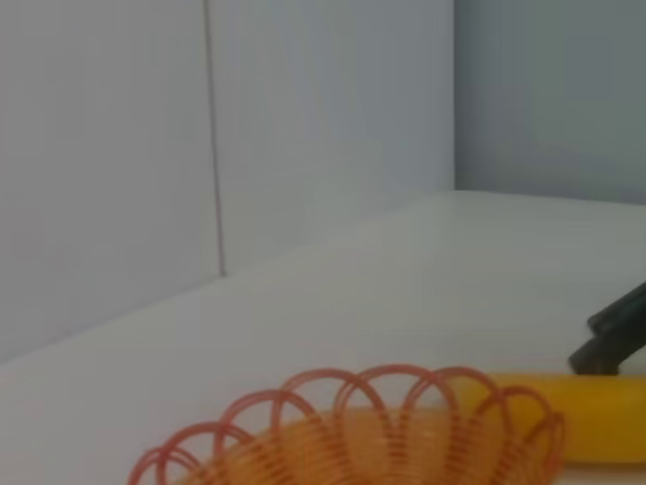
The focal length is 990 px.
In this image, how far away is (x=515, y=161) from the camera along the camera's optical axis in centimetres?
102.9

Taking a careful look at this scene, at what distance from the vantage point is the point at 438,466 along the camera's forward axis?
1.374 feet

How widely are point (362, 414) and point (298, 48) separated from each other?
0.432 meters

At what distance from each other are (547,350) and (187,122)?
11.27 inches

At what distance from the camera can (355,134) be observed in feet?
2.888

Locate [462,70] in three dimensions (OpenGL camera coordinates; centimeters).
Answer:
(14.3, 17.7, -103.4)

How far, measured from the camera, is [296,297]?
2.311 feet

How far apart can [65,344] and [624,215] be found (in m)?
0.533

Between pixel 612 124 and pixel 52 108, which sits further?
pixel 612 124

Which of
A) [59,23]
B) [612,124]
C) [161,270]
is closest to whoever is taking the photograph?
[59,23]

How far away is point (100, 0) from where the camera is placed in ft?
1.992

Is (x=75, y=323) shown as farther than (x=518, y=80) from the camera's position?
No

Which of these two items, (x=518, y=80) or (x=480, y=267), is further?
(x=518, y=80)

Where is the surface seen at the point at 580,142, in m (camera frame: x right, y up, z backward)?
(0.248, 0.098, -0.989)

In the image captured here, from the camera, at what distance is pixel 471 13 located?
1.015 metres

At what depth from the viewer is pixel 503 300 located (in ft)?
2.251

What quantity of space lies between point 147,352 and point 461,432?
0.793ft

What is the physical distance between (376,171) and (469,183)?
17.3cm

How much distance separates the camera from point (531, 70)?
0.997 m

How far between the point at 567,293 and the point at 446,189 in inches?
14.43

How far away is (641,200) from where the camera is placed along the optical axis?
0.974 m

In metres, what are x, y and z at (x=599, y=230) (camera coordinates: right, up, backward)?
(0.233, 0.011, -0.867)

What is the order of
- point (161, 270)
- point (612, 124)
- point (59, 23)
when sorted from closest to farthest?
point (59, 23) → point (161, 270) → point (612, 124)
